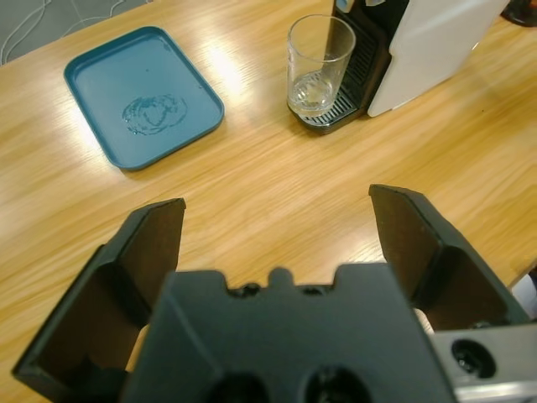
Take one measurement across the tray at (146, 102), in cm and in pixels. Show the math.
True span ≈ 17.2 cm
Edge pixels: (89, 124), (193, 67)
Span in pixels = √((193 − 89)² + (124 − 67)²) = 119 px
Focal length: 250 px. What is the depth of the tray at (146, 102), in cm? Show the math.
Depth = focal length × true span / span in pixels = 250 × 17.2 / 119 = 36.1 cm
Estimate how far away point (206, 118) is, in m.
0.36
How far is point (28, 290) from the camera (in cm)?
27.7
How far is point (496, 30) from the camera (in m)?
0.44
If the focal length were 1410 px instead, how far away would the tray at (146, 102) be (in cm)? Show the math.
Depth = focal length × true span / span in pixels = 1410 × 17.2 / 119 = 203.8 cm
